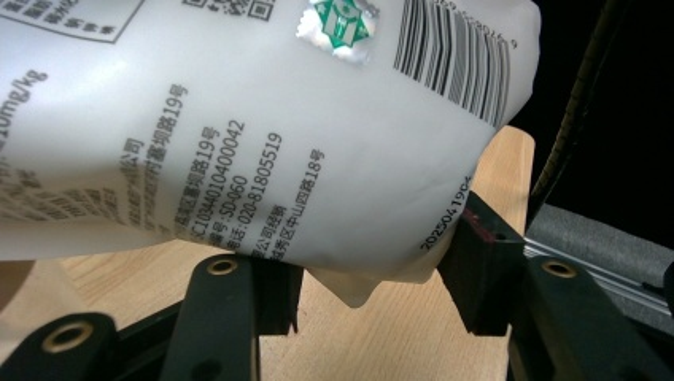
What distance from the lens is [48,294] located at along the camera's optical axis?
91 millimetres

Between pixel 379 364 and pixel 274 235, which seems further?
pixel 379 364

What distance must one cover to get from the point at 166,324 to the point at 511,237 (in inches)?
2.75

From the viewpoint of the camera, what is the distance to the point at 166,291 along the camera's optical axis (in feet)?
0.568

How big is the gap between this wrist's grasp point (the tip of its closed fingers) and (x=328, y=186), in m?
0.056

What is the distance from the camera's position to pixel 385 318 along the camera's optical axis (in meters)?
0.173

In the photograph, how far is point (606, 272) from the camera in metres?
1.022

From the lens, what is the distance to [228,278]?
6.0 cm

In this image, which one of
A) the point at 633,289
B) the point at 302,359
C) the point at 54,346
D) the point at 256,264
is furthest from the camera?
the point at 633,289

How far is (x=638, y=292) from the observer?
0.988m

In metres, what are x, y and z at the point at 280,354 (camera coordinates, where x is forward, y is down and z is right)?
(0.154, 0.073, -0.025)

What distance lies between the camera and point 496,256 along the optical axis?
0.225 ft

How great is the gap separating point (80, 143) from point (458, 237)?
0.251 ft

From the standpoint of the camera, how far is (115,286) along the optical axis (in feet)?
0.564

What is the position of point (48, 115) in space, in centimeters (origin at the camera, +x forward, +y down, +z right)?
(5.4, -1.2, -4.5)

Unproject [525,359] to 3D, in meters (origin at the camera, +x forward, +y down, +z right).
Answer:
(0.066, 0.033, 0.036)

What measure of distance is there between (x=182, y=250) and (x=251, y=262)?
14.7cm

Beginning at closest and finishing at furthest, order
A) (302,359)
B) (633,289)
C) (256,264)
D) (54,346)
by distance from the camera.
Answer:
1. (54,346)
2. (256,264)
3. (302,359)
4. (633,289)

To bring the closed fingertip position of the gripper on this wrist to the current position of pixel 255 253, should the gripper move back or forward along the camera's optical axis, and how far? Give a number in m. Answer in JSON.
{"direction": "back", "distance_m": 0.048}

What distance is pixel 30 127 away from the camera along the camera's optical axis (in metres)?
0.053

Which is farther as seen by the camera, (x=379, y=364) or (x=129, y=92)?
(x=379, y=364)

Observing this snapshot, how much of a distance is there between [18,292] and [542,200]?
0.299 metres

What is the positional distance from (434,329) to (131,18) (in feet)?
0.561

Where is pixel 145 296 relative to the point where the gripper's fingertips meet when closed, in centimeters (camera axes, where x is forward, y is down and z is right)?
(5.6, 4.5, -10.5)

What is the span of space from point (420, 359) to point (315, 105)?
143 millimetres

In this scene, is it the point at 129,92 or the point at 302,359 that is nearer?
the point at 129,92

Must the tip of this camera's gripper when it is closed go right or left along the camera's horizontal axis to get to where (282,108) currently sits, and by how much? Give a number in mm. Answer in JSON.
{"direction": "left", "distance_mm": 18}
